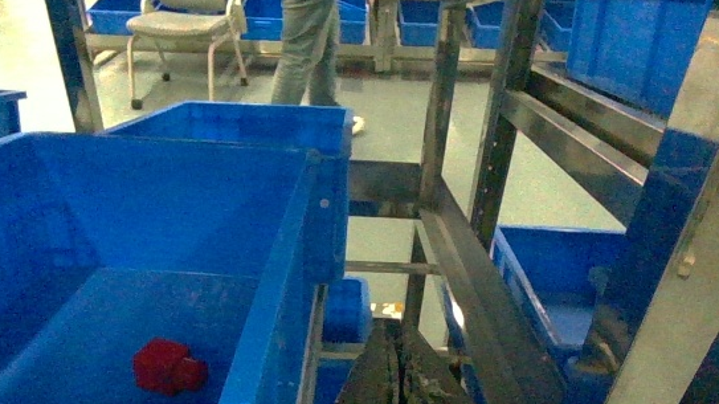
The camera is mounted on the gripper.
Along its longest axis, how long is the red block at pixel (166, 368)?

2.5 inches

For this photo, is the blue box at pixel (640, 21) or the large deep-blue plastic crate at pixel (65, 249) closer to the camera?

the large deep-blue plastic crate

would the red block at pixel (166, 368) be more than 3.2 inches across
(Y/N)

N

